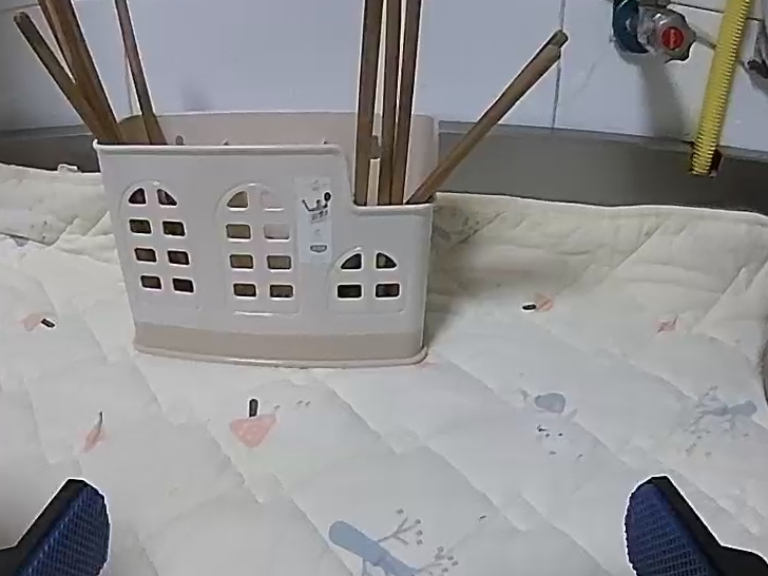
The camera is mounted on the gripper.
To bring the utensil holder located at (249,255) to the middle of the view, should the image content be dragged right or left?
Right.
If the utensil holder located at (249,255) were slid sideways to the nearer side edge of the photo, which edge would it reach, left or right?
Left.
